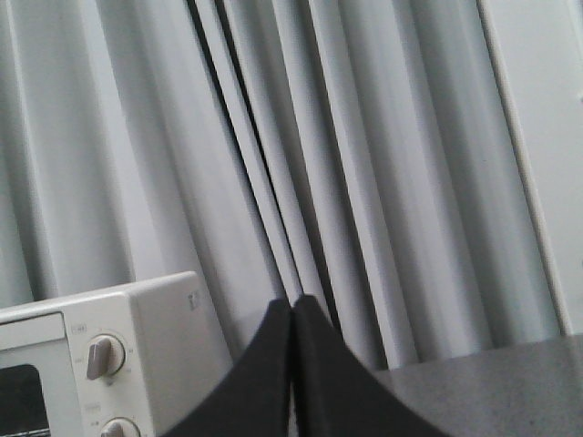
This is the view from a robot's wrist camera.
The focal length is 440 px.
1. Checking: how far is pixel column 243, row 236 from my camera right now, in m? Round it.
0.74 m.
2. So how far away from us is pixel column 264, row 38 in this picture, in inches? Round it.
30 in.
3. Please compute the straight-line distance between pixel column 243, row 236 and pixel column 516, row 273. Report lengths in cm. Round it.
44 cm.
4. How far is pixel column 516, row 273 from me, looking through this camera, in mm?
697 mm.
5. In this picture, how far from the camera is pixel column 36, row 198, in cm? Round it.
77 cm.
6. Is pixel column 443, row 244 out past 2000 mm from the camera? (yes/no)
No.
